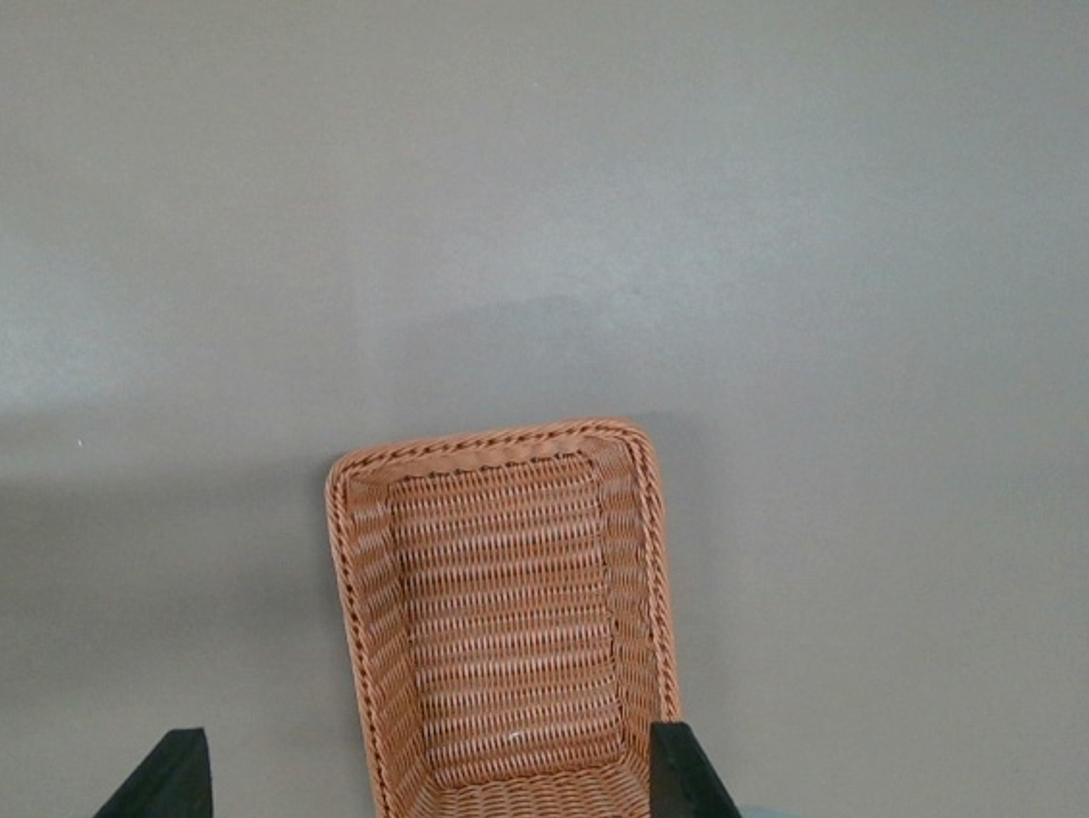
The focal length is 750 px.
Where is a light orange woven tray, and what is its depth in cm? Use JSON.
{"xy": [500, 554], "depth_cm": 60.8}
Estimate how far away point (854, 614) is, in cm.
61.0
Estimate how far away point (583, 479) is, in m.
0.597
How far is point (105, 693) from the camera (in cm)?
63.8
